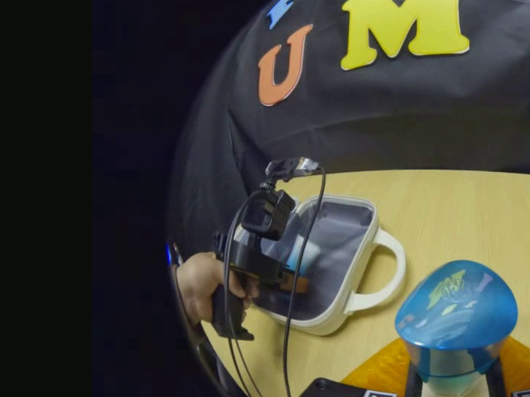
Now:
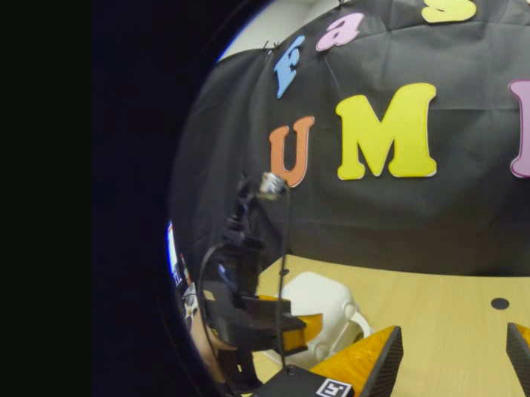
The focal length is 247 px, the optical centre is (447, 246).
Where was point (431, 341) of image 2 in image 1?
[472, 240]
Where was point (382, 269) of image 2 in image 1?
[396, 167]
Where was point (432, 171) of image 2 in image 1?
[464, 48]
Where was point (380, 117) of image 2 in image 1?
[398, 2]
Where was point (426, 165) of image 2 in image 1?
[456, 42]
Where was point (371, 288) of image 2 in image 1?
[385, 192]
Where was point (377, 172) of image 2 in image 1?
[393, 53]
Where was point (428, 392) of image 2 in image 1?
hidden
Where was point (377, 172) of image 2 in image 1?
[393, 54]
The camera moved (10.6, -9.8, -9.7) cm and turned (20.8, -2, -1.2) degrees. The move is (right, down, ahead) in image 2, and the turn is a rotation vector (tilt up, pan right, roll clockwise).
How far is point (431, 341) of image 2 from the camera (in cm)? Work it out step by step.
In image 1: (472, 240)
Lens distortion: too large to triangulate
Estimated depth: about 56.6 cm
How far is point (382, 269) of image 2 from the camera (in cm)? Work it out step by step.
In image 1: (396, 167)
Lens distortion: too large to triangulate
Estimated depth: about 85.9 cm
